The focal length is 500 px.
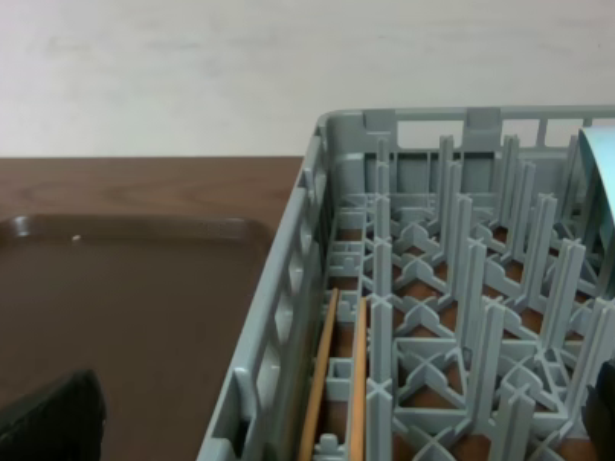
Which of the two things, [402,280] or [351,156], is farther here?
[351,156]

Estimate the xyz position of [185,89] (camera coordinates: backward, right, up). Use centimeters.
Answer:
(-59.7, -14.4, 16.8)

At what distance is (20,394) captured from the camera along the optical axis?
323mm

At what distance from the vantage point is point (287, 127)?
60.0 cm

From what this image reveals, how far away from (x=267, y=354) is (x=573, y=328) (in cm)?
20.7

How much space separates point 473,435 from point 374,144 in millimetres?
263

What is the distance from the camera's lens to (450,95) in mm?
547

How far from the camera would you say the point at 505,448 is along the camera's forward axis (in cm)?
19.1

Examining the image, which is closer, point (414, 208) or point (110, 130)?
point (414, 208)

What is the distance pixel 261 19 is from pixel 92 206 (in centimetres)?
27.3

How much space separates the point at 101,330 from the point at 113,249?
11.3 cm

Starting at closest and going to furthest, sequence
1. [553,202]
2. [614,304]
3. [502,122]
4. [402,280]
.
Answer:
[614,304] < [553,202] < [402,280] < [502,122]

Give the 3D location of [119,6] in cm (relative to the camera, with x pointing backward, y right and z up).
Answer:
(-56.2, -20.9, 25.0)

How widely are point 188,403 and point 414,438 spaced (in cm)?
13.7

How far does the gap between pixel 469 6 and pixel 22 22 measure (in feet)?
1.66

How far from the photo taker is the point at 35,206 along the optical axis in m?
0.55

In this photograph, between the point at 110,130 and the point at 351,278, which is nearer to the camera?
the point at 351,278

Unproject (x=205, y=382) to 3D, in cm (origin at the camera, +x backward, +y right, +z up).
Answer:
(-31.7, -6.4, -9.6)

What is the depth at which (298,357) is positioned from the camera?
10.81 inches

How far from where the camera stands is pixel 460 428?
0.841 ft

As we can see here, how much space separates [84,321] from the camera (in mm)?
380

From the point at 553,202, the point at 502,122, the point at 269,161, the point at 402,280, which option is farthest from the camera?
the point at 269,161

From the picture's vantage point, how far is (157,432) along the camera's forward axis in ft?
0.95
